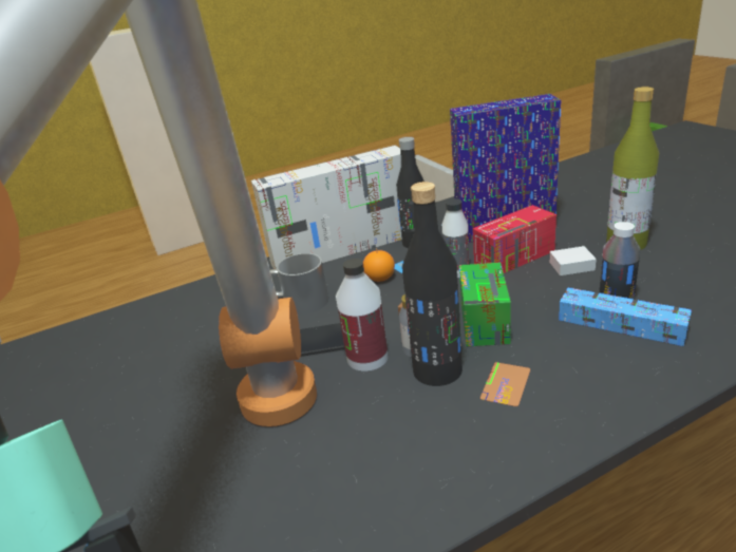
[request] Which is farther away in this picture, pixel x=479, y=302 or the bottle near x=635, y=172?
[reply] bottle near x=635, y=172
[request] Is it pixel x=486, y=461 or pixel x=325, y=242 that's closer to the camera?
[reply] pixel x=486, y=461
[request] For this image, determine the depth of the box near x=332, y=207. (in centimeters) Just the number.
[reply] 120.1
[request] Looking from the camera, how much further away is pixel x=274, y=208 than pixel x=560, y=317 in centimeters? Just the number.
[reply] 19.3
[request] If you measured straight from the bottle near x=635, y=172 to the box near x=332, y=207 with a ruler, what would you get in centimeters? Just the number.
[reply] 58.0
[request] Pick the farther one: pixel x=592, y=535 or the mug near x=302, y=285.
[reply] pixel x=592, y=535
